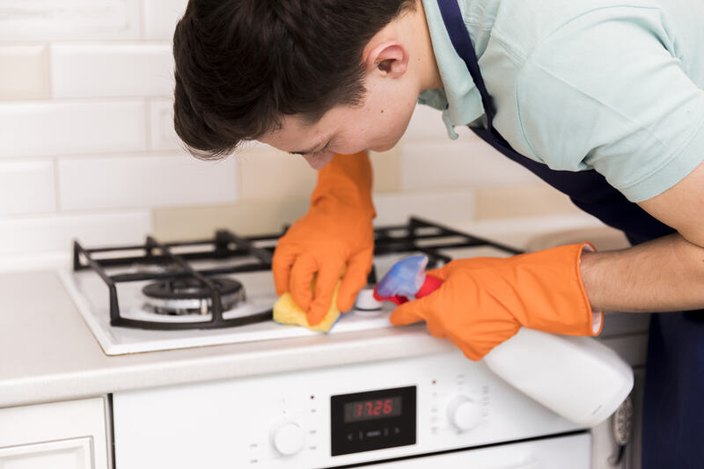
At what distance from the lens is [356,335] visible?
1.05 m

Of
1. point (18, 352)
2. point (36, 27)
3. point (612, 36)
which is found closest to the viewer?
point (612, 36)

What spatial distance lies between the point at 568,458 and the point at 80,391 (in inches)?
27.0

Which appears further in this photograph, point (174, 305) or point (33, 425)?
point (174, 305)

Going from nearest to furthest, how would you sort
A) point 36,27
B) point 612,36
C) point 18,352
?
point 612,36, point 18,352, point 36,27

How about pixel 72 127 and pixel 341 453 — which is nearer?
pixel 341 453

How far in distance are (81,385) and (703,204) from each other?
68cm

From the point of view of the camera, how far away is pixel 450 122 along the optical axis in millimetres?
1042

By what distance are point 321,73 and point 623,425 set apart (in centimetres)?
71

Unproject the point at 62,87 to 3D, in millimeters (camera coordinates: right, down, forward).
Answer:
(-490, -249, 1413)

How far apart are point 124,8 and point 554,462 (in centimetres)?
101

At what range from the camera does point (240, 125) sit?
875 mm

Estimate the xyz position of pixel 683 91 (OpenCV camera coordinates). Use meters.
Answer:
(0.32, -0.14, 0.81)

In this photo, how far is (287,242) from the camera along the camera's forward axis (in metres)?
1.16

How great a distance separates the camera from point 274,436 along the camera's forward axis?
101 cm

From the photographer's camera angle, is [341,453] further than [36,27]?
No

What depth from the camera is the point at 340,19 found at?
0.83 metres

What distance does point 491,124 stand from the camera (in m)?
1.01

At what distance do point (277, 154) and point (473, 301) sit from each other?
25.7 inches

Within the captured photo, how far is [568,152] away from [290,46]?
0.31m

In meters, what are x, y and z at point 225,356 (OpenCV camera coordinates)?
(-0.14, 0.14, 0.96)

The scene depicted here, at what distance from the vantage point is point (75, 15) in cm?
139

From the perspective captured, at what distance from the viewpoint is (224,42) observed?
0.82m
